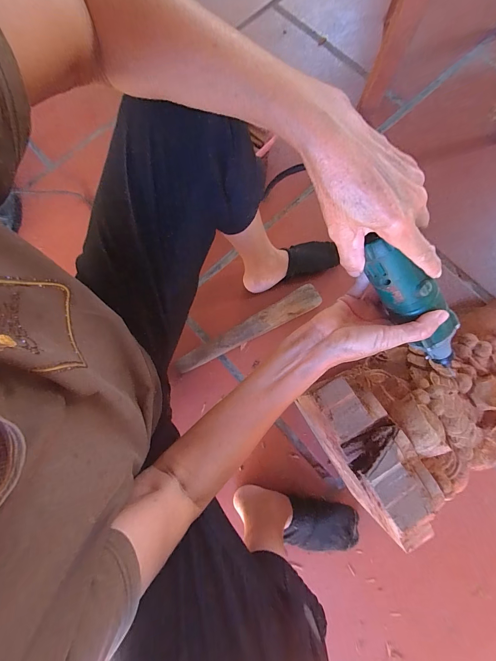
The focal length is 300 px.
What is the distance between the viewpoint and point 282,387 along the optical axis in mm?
318

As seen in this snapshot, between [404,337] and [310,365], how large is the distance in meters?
0.095

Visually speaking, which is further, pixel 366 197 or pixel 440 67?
pixel 440 67

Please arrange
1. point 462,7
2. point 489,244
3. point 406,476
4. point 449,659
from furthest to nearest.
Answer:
point 462,7
point 489,244
point 449,659
point 406,476

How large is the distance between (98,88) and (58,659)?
1033 millimetres

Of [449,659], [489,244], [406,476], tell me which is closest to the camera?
[406,476]

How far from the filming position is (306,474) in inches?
24.05

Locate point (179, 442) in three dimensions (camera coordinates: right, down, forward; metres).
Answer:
(-0.078, 0.128, 0.346)

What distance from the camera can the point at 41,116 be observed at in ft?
2.660

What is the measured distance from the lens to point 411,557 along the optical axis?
22.59 inches

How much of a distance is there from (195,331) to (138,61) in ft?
1.599

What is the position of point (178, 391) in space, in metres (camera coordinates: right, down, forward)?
(-0.148, 0.130, 0.644)

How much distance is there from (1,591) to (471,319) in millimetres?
560

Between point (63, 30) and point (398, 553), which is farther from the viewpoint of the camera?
point (398, 553)

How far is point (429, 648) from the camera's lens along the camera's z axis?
541mm

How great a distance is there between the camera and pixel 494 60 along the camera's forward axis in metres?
0.790

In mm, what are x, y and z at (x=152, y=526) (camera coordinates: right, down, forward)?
(-80, 166, 256)

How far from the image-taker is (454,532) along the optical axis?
57.6cm

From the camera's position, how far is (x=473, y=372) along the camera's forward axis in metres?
0.394

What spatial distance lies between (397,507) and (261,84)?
0.414 meters

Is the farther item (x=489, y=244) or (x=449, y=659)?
(x=489, y=244)

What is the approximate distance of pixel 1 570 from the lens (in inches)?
6.38

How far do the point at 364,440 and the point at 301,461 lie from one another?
0.273 metres
